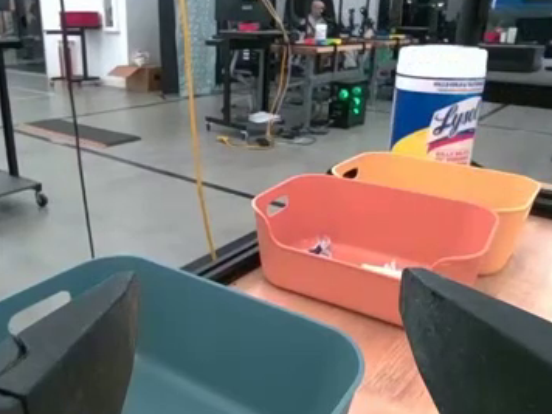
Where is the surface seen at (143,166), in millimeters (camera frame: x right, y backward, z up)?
(-823, -3031, 249)

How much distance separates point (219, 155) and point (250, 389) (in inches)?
120.86

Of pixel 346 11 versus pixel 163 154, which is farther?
pixel 346 11

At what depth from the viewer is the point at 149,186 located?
2.729 metres

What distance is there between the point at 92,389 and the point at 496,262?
515 millimetres

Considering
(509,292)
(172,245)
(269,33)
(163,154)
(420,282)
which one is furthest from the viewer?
(269,33)

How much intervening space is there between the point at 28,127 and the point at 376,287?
408.3 cm

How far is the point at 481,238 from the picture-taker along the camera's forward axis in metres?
0.490

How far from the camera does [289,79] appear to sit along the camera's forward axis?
407.6 centimetres

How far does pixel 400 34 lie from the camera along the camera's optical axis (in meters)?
4.598

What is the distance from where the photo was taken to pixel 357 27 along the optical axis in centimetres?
474.9

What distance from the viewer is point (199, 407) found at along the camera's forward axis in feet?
1.057

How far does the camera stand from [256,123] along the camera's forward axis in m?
3.665

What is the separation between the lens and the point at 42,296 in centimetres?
30.6

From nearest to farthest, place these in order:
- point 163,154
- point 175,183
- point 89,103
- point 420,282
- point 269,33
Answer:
point 420,282 → point 175,183 → point 163,154 → point 269,33 → point 89,103

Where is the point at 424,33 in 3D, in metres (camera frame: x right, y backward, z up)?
(1.331, -4.706, 1.584)

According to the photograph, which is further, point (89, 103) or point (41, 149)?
point (89, 103)

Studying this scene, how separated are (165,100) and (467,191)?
174.29 inches

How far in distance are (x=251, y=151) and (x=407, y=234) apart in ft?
9.845

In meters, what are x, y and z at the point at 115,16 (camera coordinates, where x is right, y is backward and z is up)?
(-1.526, -4.588, 1.813)

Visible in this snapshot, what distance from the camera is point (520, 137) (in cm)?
394.6

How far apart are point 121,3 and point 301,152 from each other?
2434 millimetres

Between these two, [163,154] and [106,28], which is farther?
[106,28]
